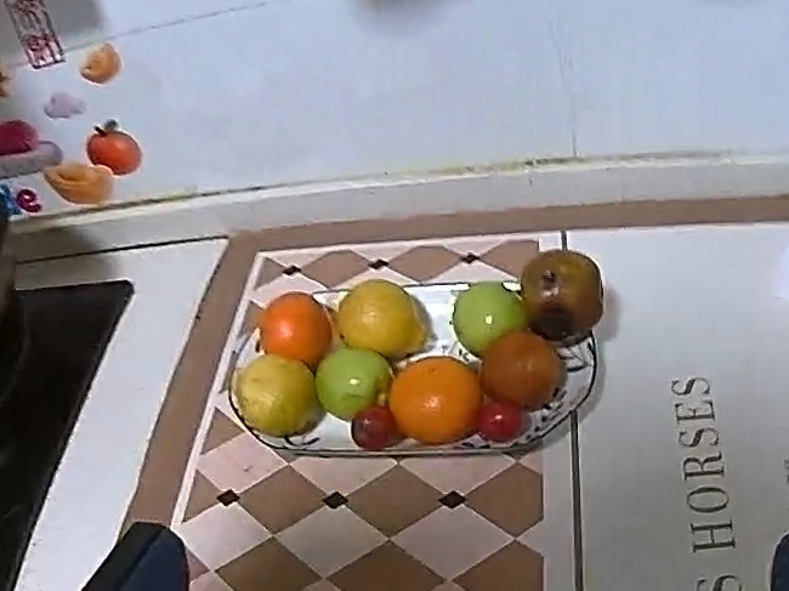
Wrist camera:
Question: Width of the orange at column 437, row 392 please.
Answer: 6 centimeters.

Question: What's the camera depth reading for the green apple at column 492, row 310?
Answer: 55 centimeters.

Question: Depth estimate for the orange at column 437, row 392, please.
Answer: 50 centimeters.

